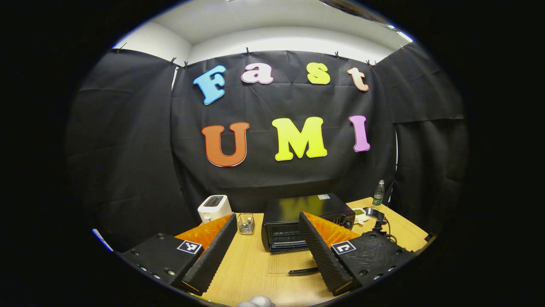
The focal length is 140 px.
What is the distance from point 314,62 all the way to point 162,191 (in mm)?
1470

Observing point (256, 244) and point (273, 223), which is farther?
point (256, 244)

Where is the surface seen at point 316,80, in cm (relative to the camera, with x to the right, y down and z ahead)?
(32.3, -61.7, 79.2)

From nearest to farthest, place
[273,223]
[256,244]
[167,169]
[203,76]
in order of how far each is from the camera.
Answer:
[273,223]
[256,244]
[167,169]
[203,76]

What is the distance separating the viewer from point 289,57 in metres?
0.77

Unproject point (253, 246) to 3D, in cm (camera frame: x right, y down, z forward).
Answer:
(-7.4, 43.4, 45.7)

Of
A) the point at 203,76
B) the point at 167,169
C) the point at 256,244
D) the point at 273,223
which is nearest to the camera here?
the point at 273,223

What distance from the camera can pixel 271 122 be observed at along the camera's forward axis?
0.80 meters

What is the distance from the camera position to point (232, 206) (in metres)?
0.81

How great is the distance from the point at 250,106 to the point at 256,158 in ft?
1.23

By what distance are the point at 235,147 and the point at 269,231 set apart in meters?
0.58

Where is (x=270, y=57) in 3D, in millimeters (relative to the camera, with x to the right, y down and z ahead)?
(-6, -854, 771)

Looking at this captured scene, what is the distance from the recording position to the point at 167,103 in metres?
0.64

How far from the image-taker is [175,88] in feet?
2.31

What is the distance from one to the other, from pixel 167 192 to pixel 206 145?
1.423ft

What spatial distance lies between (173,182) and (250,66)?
1.04 meters

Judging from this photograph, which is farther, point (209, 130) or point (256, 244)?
point (209, 130)

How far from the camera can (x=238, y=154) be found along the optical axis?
2.618 feet

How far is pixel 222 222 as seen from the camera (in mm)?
117

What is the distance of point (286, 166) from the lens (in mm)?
806

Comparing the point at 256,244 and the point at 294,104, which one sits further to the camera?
the point at 294,104

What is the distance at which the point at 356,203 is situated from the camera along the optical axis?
2.263ft

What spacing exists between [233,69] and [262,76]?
0.23 m
